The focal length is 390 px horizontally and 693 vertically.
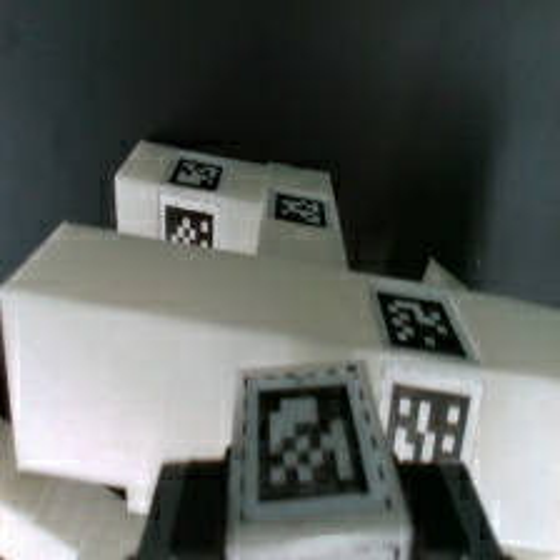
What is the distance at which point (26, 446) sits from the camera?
10.8 cm

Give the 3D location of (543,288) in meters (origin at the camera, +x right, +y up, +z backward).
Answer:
(0.132, -0.004, -0.201)

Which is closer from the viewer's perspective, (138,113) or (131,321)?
(131,321)

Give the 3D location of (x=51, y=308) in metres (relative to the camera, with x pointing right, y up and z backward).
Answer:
(-0.058, -0.005, -0.100)

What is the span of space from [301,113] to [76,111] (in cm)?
10.5

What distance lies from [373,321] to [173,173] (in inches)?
3.92

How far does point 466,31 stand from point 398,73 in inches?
1.20

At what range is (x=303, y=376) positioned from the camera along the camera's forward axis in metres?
0.081

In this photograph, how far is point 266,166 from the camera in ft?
0.622

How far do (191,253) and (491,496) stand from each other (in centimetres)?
9.3

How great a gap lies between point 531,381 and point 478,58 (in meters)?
0.107

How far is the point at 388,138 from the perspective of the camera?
187 millimetres

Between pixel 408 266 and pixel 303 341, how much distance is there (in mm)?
115

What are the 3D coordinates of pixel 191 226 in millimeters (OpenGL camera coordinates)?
(-39, 12, -165)

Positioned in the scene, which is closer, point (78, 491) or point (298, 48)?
point (298, 48)

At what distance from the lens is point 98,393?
104mm

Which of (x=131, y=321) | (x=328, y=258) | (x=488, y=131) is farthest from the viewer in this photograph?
(x=488, y=131)

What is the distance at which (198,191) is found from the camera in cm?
16.5

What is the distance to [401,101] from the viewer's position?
0.600ft

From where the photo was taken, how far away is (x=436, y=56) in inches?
7.03

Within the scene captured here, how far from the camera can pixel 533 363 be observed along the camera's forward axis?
0.104 m

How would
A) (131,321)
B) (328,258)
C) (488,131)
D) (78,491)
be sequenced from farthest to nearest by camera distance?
1. (78,491)
2. (488,131)
3. (328,258)
4. (131,321)

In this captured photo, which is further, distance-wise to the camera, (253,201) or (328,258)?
(253,201)
